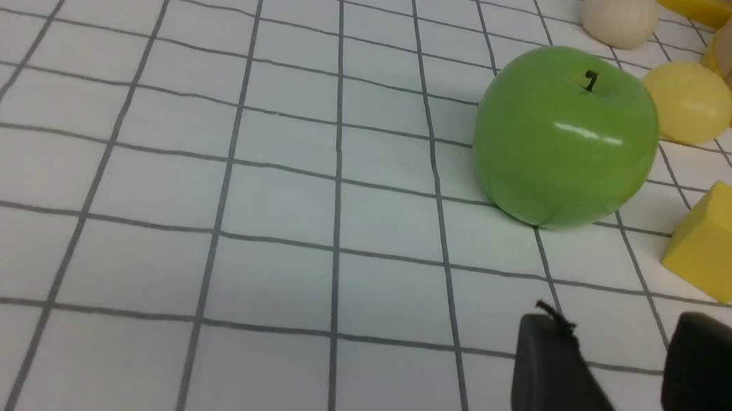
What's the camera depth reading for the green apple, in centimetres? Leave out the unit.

24.2

